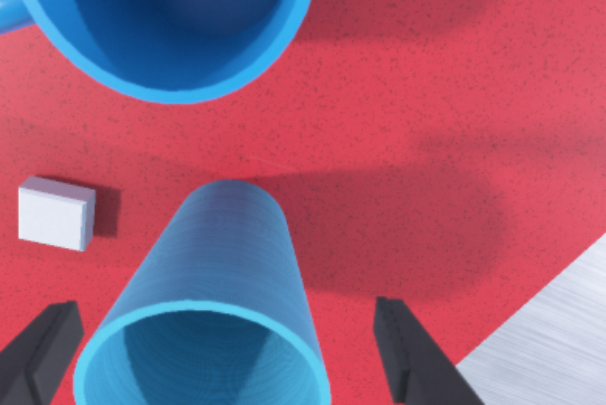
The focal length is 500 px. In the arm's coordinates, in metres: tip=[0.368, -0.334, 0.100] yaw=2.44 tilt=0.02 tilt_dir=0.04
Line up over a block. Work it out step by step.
Block: pixel (56, 213)
Going straight down, the gripper lands at: (252, 138)
Error right in the picture ~ -0.085 m
Error up in the picture ~ -0.028 m
Picture right, in the arm's axes = (cos(yaw), sin(yaw)) = (cos(2.44), sin(2.44)) = (-0.764, 0.645)
Picture up, in the arm's axes = (-sin(yaw), cos(yaw)) = (-0.645, -0.764)
Move = error right * picture right + error up * picture up = -0.085 * (-0.764, 0.645) + (-0.028) * (-0.645, -0.764) = (0.083, -0.033) m
Target = tip + move = (0.368, -0.334) + (0.083, -0.033) = (0.451, -0.367) m
Distance to move = sqrt(0.083**2 + (-0.033)**2) = 0.089 m
Already lined up (within 0.02 m)? 0.089 >= 0.02, so no
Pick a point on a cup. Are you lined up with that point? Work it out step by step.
Cup: pixel (210, 363)
Going straight down, the gripper lands at: (252, 138)
Error right in the picture ~ -0.017 m
Error up in the picture ~ -0.075 m
Picture right, in the arm's axes = (cos(yaw), sin(yaw)) = (cos(2.44), sin(2.44)) = (-0.764, 0.645)
Picture up, in the arm's axes = (-sin(yaw), cos(yaw)) = (-0.645, -0.764)
Move = error right * picture right + error up * picture up = -0.017 * (-0.764, 0.645) + (-0.075) * (-0.645, -0.764) = (0.061, 0.046) m
Target = tip + move = (0.368, -0.334) + (0.061, 0.046) = (0.429, -0.288) m
Distance to move = sqrt(0.061**2 + 0.046**2) = 0.076 m
Lined up (within 0.02 m)? 0.076 >= 0.02, so no
